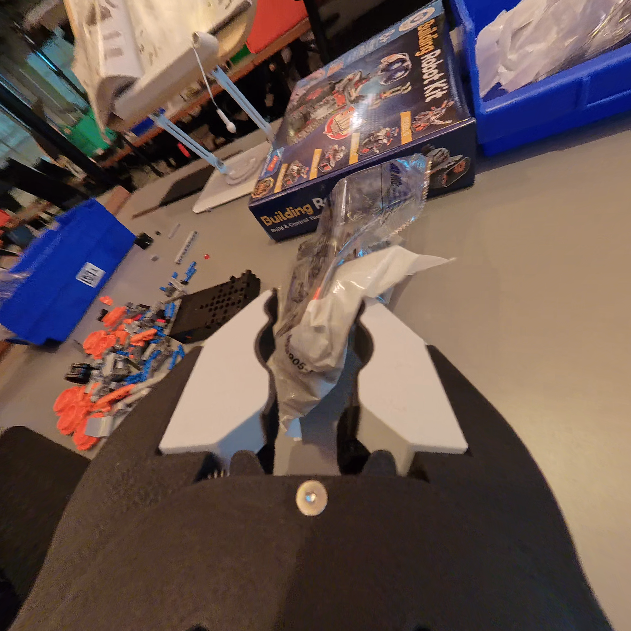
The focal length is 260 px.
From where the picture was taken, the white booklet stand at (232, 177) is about 0.501 metres away.
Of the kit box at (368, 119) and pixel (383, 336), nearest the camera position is pixel (383, 336).
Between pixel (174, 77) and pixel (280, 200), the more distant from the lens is pixel (174, 77).
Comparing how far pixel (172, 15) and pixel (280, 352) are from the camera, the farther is pixel (172, 15).
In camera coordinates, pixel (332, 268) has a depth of 0.124 metres.
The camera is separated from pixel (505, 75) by 0.253 metres.
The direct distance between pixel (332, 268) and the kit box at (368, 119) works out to 0.230 metres.
